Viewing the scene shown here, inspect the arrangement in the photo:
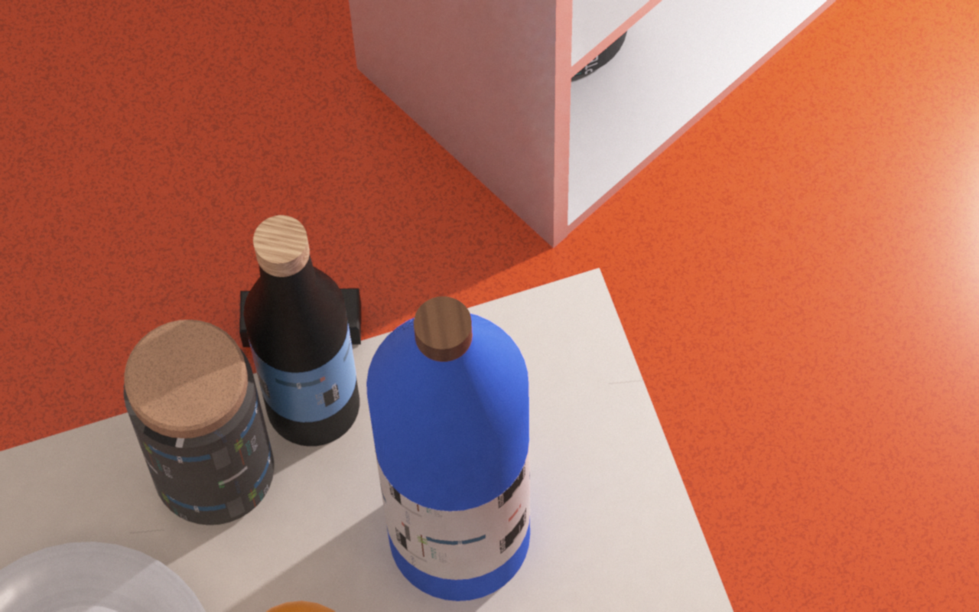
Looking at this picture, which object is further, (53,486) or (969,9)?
(969,9)

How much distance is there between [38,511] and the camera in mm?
1620

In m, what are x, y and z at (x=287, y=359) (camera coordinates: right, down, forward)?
(-0.119, 0.032, 1.515)

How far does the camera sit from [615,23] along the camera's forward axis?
1.514 m

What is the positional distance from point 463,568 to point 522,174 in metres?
0.265

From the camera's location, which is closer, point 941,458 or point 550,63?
point 550,63

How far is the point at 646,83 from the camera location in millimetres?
1730

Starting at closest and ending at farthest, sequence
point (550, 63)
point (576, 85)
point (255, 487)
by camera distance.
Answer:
point (550, 63), point (255, 487), point (576, 85)

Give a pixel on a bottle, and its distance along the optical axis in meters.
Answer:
(300, 339), 1.501 meters

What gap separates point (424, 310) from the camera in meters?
1.331

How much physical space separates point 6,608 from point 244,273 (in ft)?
0.883

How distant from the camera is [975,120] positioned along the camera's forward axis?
5.671 feet

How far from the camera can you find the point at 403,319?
1.673m

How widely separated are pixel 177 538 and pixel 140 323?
15.1cm

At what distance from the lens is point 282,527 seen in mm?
1613

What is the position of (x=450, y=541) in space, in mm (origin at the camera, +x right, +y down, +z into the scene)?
(-23, 136, 1494)

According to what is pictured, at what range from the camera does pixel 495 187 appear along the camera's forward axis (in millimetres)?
1700

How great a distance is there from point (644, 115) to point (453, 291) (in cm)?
17.6
